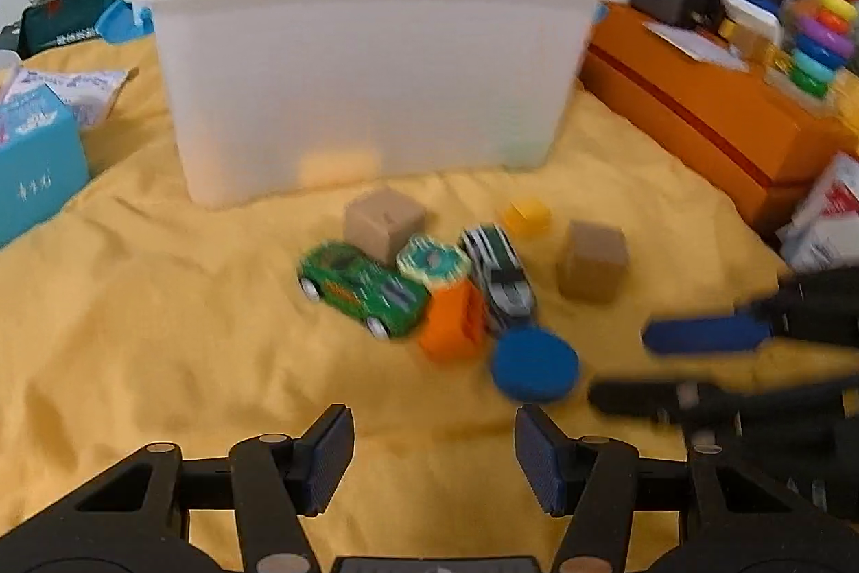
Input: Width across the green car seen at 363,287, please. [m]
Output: About 0.028 meters across.
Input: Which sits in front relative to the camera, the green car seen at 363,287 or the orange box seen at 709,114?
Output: That would be the green car.
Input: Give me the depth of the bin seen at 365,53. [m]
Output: The depth is 0.237 meters.
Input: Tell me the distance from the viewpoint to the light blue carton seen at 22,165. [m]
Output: About 0.221 meters.
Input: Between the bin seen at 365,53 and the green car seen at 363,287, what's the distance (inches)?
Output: That's roughly 4.7 inches.
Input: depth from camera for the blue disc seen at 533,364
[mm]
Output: Approximately 215 millimeters.
